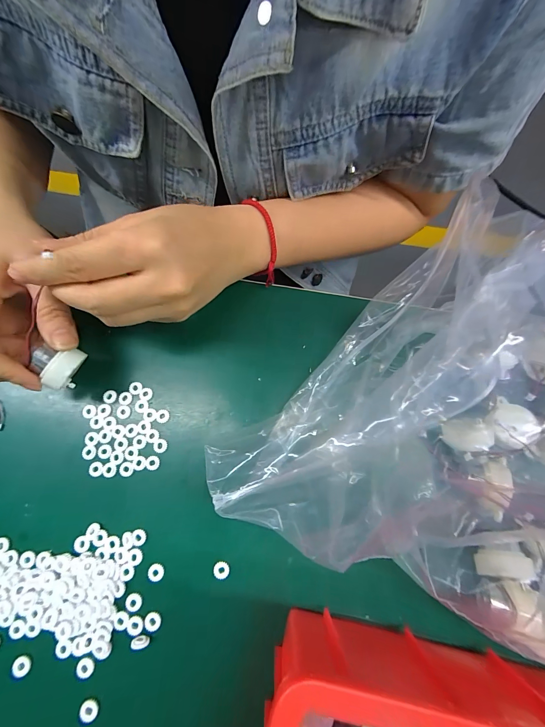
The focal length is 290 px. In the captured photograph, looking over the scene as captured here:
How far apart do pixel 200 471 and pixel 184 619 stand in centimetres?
9.6

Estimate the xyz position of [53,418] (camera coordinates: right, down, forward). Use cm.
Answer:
(-17.7, 4.4, 23.7)

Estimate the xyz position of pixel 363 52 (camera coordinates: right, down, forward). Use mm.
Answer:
(49, -169, 160)

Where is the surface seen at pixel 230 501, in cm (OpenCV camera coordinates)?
(-2.3, 7.8, 16.6)

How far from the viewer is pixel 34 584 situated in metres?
0.20

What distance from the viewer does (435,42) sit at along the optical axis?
0.16 m

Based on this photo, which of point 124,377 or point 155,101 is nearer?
point 155,101

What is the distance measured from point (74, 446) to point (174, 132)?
9.59 inches

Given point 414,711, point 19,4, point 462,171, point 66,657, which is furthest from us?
point 462,171

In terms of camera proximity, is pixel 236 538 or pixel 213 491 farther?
pixel 236 538

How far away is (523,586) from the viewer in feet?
0.61

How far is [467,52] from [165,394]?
28.8 centimetres

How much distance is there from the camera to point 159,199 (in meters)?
0.26

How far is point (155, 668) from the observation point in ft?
0.64

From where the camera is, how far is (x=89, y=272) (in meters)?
0.16

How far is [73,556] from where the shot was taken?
20.8 centimetres

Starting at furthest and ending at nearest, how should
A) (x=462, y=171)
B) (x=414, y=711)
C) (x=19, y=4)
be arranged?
1. (x=462, y=171)
2. (x=19, y=4)
3. (x=414, y=711)

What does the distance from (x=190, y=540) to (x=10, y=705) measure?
5.51 inches

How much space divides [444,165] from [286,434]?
0.24 m

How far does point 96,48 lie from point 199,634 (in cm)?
35.1

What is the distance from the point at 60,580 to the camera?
7.91 inches

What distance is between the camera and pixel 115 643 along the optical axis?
0.20 metres
